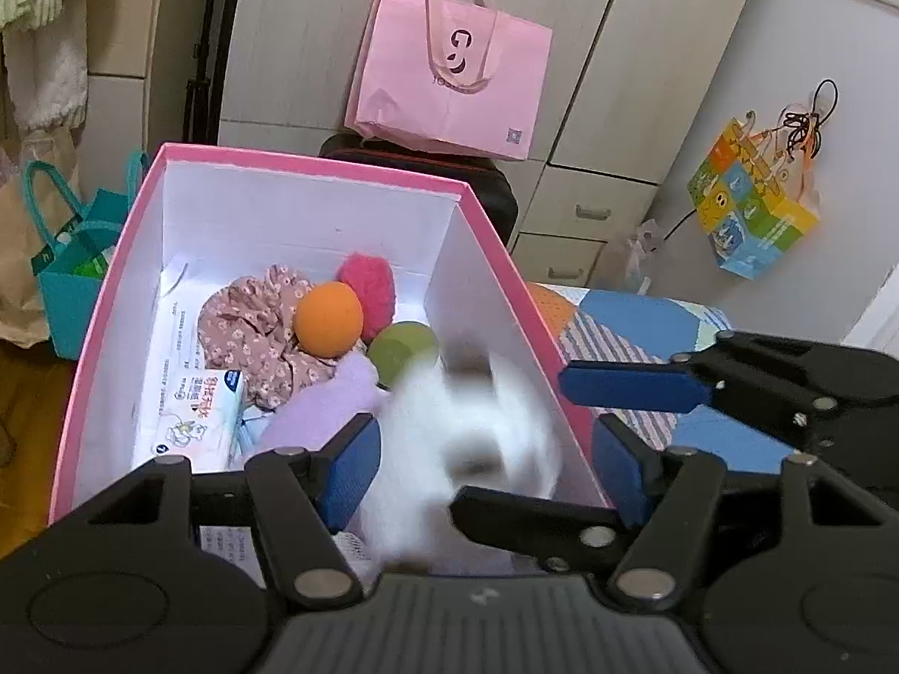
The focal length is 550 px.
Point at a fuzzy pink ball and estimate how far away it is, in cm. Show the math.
Location: (368, 291)
Edge pixels: (355, 252), (386, 326)
Apparent size = √((386 - 355)² + (326 - 252)²) = 80 px
True size ≈ 5.2 cm
Distance from the camera = focal length · true size / apparent size = 550 · 5.2 / 80 = 35.8 cm
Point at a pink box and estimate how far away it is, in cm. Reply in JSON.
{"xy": [106, 313], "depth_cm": 18.8}
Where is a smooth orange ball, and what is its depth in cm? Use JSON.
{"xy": [328, 321], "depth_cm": 29.8}
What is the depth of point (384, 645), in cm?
4.8
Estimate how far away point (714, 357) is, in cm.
19.0
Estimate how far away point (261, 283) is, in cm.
32.1
